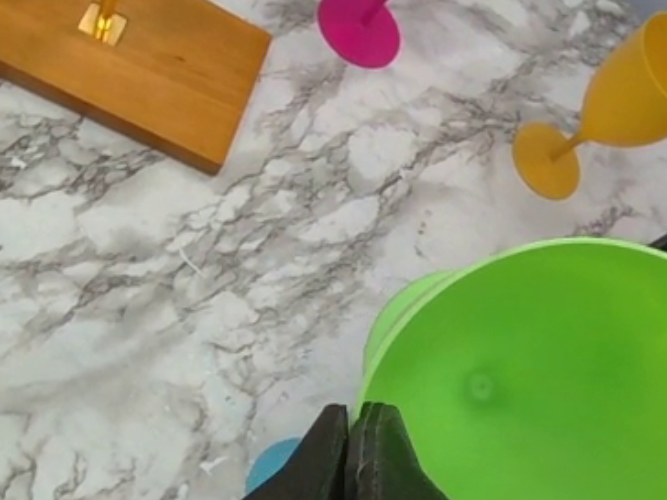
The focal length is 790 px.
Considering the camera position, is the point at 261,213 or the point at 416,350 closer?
the point at 416,350

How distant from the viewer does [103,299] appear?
1.660 feet

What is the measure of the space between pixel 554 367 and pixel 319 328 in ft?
1.27

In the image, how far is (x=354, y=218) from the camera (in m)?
0.60

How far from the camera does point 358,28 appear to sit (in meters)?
0.67

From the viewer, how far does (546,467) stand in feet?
0.59

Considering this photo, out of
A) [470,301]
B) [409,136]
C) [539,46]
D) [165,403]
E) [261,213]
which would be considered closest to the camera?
[470,301]

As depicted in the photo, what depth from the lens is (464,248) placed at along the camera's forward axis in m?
0.64

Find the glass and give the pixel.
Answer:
(581, 403)

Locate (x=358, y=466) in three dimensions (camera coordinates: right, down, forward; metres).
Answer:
(0.003, 0.030, 0.106)

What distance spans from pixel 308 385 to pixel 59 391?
0.522 feet

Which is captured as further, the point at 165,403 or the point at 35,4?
the point at 35,4

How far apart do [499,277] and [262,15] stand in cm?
52.3

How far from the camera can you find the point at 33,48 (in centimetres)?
52.5

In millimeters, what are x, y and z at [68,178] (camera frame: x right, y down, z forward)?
(-168, -44, 525)

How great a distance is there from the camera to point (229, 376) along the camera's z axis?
0.52 metres

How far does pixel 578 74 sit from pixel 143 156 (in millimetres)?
439

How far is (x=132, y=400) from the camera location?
19.30 inches
